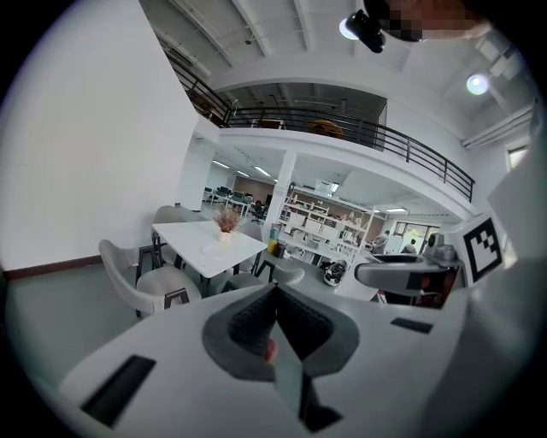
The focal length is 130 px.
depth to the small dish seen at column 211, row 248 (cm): 77
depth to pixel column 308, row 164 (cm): 374
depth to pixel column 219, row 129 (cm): 324
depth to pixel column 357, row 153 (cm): 220
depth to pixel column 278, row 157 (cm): 400
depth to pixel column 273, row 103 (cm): 468
